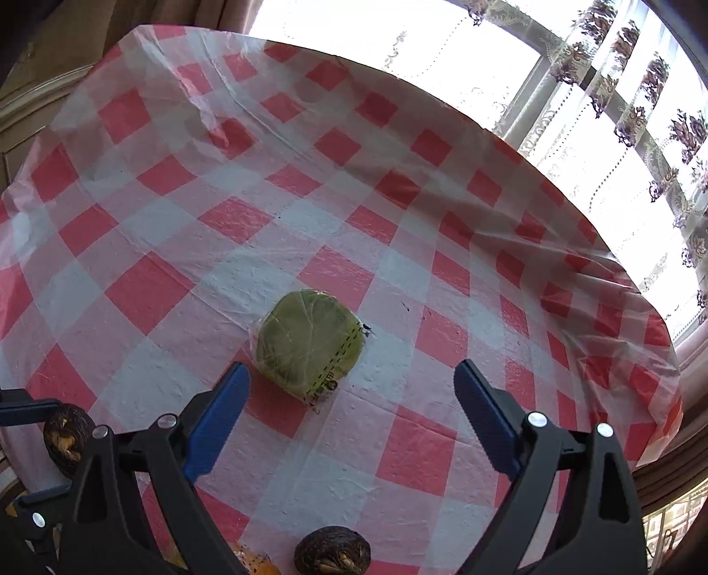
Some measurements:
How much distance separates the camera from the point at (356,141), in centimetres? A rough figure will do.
Its depth is about 38 cm.
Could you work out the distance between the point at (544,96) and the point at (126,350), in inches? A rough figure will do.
I get 29 in.
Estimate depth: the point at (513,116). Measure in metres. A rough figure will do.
About 0.43 m from the camera.
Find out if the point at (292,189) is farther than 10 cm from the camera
yep
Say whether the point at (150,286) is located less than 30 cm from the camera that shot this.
yep
